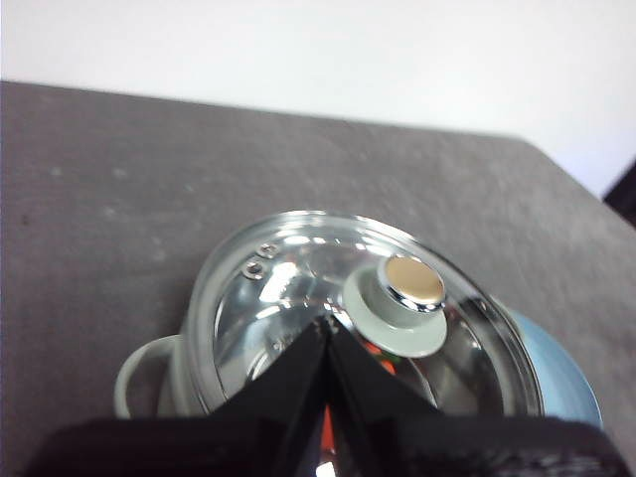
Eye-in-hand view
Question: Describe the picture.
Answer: A dark gripper reaches toward a pot with a shiny, metal-rimmed lid on a dark tabletop, with something blue partly visible behind it.

Question: In terms of distance to the camera, which is greater: pixel (54, 412) or the knob @ (402, 299)?
Answer: Pixel (54, 412), I'd say.

Question: Which is more close to camera, pixel (266, 370) or pixel (533, 154)?
Answer: Pixel (266, 370), by the look of it.

Question: i need the depth for pixel (326, 383)
Give it in inches.
Answer: Depth: 4.5 inches.

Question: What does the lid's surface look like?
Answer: It is smooth and shiny, with bright reflections on it.

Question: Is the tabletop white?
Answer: No, the tabletop is dark.

Question: Depth-wise, pixel (156, 251) or the lid @ (289, 288): which comes first?
Answer: The lid @ (289, 288), I think.

